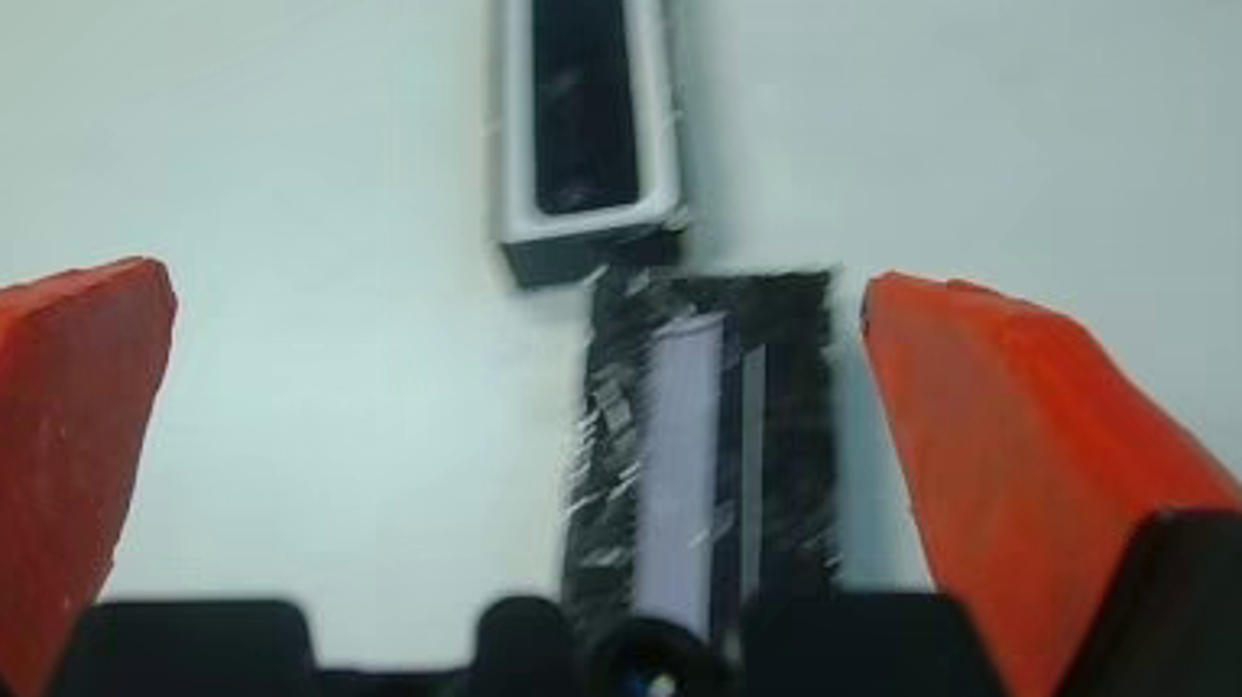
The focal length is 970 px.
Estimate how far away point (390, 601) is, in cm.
22.4
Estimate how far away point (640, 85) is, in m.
0.243
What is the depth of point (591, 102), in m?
0.244
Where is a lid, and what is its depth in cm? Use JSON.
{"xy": [695, 448], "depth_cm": 20.3}
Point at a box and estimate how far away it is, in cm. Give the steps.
Pixel: (510, 105)
Endpoints: (493, 110), (674, 94)
Size in the image = sqrt((674 - 493)**2 + (110 - 94)**2) = 182 px
Physical size ~ 4.6 cm
Distance from the camera = focal length * physical size / size in the image = 970 * 4.6 / 182 = 24.5 cm
